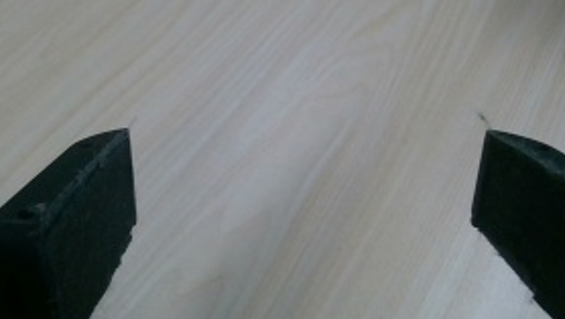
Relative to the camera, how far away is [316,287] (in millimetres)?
225

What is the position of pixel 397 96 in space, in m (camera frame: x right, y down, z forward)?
(0.071, -0.039, 0.275)

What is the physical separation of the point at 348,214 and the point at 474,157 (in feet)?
0.273

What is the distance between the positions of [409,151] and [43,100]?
22.4cm

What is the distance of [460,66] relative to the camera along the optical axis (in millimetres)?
287

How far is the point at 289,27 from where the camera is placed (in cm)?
29.6

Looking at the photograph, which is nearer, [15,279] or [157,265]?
[15,279]

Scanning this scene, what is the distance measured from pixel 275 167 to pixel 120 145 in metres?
0.167

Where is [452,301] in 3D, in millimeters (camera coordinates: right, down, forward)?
(83, 69, 225)

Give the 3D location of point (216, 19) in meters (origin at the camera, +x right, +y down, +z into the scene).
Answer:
(-0.046, -0.097, 0.297)

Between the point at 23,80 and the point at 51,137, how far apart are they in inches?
1.98

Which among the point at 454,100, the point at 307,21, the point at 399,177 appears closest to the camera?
the point at 399,177

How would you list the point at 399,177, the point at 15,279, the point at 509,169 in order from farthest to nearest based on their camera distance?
1. the point at 399,177
2. the point at 509,169
3. the point at 15,279

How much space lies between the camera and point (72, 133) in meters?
0.255

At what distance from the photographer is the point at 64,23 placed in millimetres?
291

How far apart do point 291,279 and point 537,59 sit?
0.711 ft

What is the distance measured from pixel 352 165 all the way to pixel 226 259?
0.284 feet

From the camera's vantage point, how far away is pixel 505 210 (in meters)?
0.089

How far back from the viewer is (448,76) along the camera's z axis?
0.283 metres

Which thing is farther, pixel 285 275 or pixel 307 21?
pixel 307 21

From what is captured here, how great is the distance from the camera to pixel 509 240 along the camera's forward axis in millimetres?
88

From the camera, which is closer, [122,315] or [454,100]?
[122,315]

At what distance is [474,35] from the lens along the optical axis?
0.980 feet
